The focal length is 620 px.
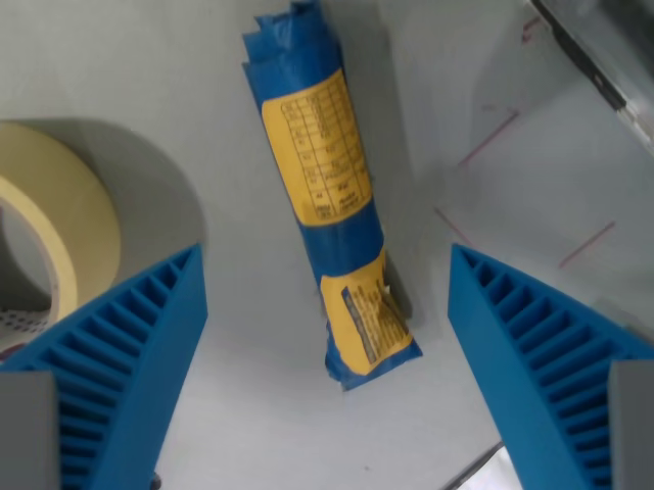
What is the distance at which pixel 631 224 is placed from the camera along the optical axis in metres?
0.259

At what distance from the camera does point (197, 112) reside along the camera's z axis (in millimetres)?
243

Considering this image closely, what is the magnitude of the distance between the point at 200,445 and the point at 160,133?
15.5 cm

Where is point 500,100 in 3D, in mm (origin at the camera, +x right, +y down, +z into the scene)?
(66, -58, 240)

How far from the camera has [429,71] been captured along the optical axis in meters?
0.236

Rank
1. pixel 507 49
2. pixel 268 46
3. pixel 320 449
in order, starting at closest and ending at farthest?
1. pixel 268 46
2. pixel 507 49
3. pixel 320 449

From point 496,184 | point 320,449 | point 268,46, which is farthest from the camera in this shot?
point 320,449

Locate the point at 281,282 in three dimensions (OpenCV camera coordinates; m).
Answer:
(-0.022, 0.014, 0.271)

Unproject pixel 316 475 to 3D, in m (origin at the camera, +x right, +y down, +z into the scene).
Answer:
(-0.007, 0.113, 0.313)

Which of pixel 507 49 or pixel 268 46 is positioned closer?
pixel 268 46

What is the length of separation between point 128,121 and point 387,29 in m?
0.107

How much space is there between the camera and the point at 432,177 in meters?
0.253

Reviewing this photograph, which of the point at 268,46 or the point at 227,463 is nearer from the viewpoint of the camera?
the point at 268,46

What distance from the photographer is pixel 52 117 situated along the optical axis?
245 millimetres

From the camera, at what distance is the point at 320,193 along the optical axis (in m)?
0.221

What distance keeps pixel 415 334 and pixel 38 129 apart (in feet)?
0.591

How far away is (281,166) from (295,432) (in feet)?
0.469

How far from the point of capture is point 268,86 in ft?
0.690

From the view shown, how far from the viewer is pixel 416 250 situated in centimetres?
26.5

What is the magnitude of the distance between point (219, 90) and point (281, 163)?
0.043 m

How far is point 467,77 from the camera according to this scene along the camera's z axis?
237mm

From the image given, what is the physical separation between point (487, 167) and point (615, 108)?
51mm

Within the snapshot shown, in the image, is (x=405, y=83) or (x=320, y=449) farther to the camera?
(x=320, y=449)
